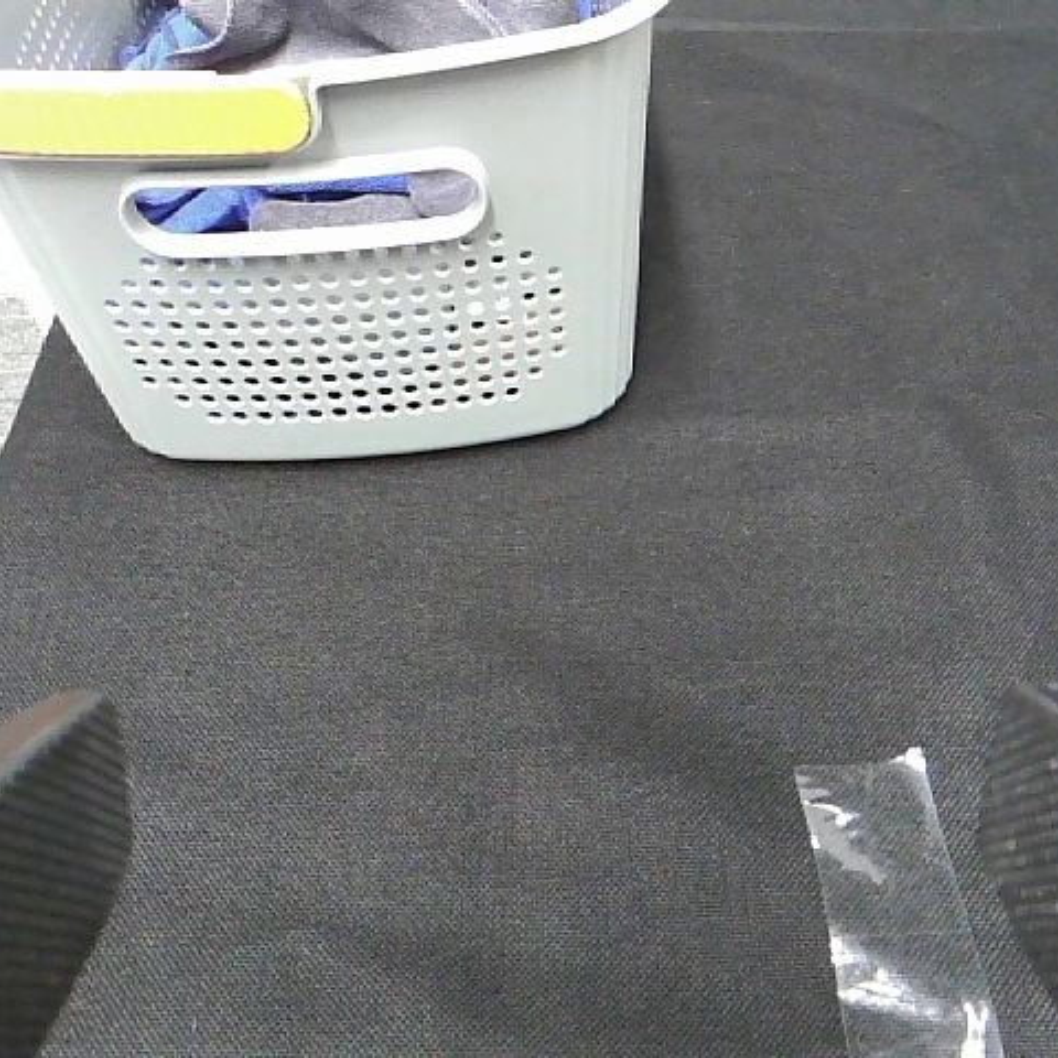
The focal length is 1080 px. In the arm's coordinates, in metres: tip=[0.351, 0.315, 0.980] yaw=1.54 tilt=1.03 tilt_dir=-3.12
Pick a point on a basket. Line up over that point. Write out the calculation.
Basket: pixel (366, 331)
Spot straight below the gripper: below the picture
Offset right in the picture ≈ -0.083 m
Offset up in the picture ≈ 0.251 m
Picture right, in the arm's axes = (cos(yaw), sin(yaw)) = (cos(1.54), sin(1.54)) = (0.031, 1.000)
Picture up, in the arm's axes = (-sin(yaw), cos(yaw)) = (-1.000, 0.031)
Move = offset right × picture right + offset up × picture up = -0.083 × (0.031, 1.000) + 0.251 × (-1.000, 0.031) = (-0.254, -0.075) m
New position = tip + move = (0.351, 0.315) + (-0.254, -0.075) = (0.097, 0.240) m
Length of the move = √((-0.254)² + (-0.075)²) = 0.265 m
Lined up before moving (within 0.02 m)? 0.265 ≥ 0.02, so no
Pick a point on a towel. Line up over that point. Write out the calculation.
Towel: pixel (353, 214)
Spot straight below the gripper: below the picture
Offset right in the picture ≈ -0.077 m
Offset up in the picture ≈ 0.252 m
Picture right, in the arm's axes = (cos(yaw), sin(yaw)) = (cos(1.54), sin(1.54)) = (0.031, 1.000)
Picture up, in the arm's axes = (-sin(yaw), cos(yaw)) = (-1.000, 0.031)
Move = offset right × picture right + offset up × picture up = -0.077 × (0.031, 1.000) + 0.252 × (-1.000, 0.031) = (-0.254, -0.069) m
New position = tip + move = (0.351, 0.315) + (-0.254, -0.069) = (0.097, 0.246) m
Length of the move = √((-0.254)² + (-0.069)²) = 0.263 m
Lined up before moving (within 0.02 m)? 0.263 ≥ 0.02, so no
